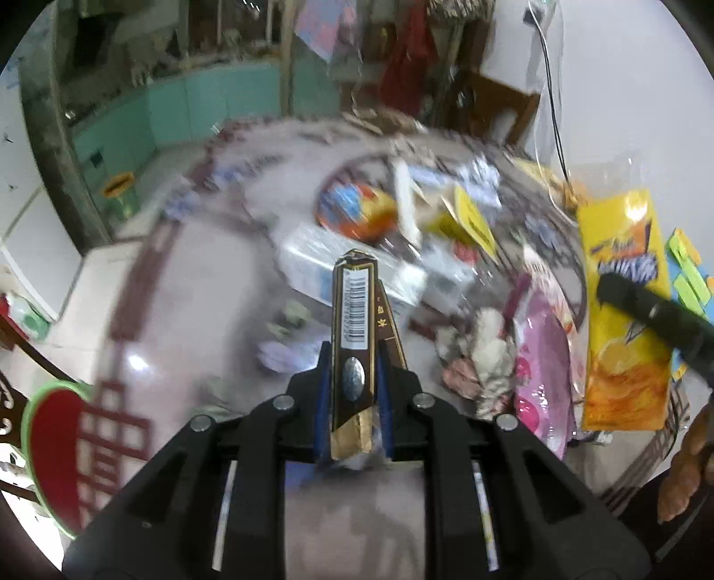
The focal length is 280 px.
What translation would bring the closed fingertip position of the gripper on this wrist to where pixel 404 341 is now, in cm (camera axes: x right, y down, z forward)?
(4.3, 1.9, 10.3)

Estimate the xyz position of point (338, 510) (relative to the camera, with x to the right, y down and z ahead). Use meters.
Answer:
(-0.011, 0.158, 0.139)

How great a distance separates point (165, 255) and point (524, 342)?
1.189 ft

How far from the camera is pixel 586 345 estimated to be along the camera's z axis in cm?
24.6

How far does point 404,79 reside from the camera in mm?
841

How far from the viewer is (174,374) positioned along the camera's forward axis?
7.24 inches

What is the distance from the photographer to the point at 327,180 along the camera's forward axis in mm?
391

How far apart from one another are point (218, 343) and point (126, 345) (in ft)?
0.339

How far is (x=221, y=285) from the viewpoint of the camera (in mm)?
249

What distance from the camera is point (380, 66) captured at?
2.710 feet

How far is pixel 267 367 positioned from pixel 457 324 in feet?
0.580

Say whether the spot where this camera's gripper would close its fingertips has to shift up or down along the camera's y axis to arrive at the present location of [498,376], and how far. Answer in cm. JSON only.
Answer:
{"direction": "down", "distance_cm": 3.4}

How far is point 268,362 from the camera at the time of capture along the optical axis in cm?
20.7

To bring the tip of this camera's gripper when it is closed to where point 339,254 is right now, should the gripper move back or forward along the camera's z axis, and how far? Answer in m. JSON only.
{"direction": "forward", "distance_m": 0.085}

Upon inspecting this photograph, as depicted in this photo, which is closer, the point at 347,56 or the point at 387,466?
the point at 387,466

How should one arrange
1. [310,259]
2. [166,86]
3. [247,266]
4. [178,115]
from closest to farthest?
1. [310,259]
2. [247,266]
3. [166,86]
4. [178,115]

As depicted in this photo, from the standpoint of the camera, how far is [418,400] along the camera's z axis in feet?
0.250

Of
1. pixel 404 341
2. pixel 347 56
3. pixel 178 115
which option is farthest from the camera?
pixel 178 115

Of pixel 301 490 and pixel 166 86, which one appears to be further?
pixel 166 86

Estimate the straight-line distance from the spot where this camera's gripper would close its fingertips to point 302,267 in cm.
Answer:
11.1

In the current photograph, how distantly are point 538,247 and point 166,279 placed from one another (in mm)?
501

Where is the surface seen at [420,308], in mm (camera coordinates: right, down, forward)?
(63, 27, 259)

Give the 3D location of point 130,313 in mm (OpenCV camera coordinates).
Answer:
(-229, 35, 210)

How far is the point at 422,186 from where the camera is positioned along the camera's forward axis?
333 millimetres

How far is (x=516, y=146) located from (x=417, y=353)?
83.0 cm

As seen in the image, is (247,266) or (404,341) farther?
(247,266)

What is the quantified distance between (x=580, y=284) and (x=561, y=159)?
1.200 feet
